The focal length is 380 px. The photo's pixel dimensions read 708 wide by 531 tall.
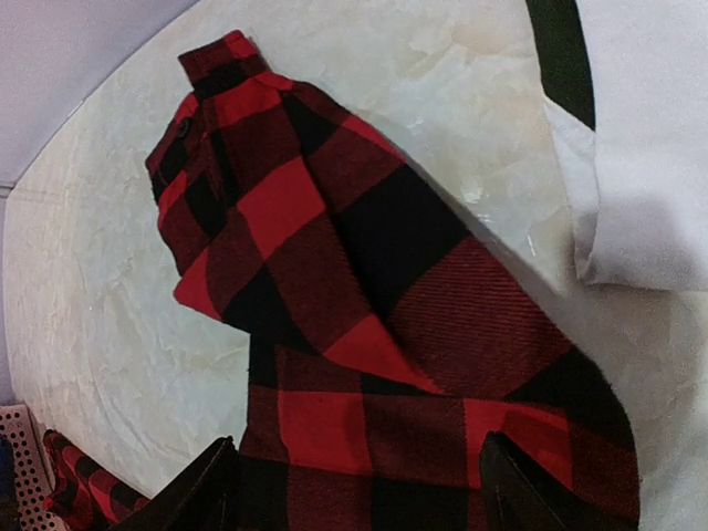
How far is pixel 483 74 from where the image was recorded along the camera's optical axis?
11.7 centimetres

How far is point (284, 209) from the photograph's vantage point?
12.5 cm

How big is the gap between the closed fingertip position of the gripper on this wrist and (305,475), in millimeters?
63

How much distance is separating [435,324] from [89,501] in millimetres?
413

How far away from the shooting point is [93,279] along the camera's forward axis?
24.9 cm

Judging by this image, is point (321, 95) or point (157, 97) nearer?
point (321, 95)

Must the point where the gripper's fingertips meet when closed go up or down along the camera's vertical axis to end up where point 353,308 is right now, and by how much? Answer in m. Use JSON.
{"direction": "up", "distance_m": 0.041}

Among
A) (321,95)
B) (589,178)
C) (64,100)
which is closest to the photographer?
(589,178)

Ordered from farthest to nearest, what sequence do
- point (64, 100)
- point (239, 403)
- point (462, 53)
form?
point (64, 100)
point (239, 403)
point (462, 53)

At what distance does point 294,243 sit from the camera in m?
0.118

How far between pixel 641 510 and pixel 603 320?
72 millimetres

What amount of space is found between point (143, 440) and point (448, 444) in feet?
0.700

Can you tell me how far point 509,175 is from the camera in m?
0.114

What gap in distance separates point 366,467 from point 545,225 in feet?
0.358

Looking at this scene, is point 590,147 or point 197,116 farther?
point 197,116

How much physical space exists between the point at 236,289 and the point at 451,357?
0.087m

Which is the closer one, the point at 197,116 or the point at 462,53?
the point at 462,53

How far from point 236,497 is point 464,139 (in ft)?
0.433

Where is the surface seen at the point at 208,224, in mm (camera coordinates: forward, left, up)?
(161, 66, 18)

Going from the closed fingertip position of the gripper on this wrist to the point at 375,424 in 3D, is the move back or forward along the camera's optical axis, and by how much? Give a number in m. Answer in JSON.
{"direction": "forward", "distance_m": 0.038}

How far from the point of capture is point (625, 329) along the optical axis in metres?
0.095

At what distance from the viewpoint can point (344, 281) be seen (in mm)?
101

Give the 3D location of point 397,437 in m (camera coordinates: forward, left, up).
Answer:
(0.127, -0.015, -0.063)

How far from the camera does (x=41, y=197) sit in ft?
1.138

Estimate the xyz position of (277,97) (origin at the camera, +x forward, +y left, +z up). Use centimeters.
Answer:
(15.3, 3.4, 7.3)

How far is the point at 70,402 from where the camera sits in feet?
0.950

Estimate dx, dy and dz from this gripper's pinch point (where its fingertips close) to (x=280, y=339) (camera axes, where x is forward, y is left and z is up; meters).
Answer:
(0.031, 0.027, 0.027)
